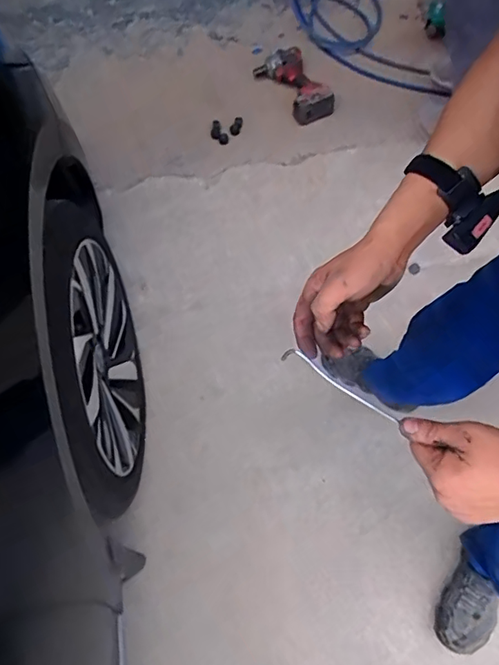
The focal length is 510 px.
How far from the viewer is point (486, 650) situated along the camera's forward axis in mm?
1065

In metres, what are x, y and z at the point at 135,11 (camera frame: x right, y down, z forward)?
(-0.385, -1.086, 1.738)

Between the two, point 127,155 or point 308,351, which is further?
point 127,155

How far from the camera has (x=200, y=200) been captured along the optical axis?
1.487 m

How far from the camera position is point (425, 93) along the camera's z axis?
1.528 meters

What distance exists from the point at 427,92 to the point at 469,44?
0.744 feet

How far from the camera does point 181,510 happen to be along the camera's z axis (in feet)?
4.018

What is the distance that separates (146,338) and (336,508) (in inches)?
25.67

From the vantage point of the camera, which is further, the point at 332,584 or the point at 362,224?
the point at 362,224

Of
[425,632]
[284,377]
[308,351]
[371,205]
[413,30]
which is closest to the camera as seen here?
[308,351]

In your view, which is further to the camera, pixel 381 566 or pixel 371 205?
pixel 371 205

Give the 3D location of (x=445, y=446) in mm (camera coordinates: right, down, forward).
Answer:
(175, 102, 460)

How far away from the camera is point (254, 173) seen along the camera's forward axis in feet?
4.971

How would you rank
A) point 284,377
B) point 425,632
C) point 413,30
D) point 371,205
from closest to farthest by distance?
point 425,632 < point 284,377 < point 371,205 < point 413,30

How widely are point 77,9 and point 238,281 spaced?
1.131 metres

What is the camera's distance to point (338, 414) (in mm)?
1301

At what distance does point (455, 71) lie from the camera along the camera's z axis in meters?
1.320

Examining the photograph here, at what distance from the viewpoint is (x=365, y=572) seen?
3.786 feet

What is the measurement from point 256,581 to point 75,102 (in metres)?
1.432

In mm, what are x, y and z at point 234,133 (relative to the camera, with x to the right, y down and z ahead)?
(-44, -599, 1541)

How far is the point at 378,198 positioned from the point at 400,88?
37.1 centimetres

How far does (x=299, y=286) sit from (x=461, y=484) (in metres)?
1.027

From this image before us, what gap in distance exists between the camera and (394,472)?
4.069ft
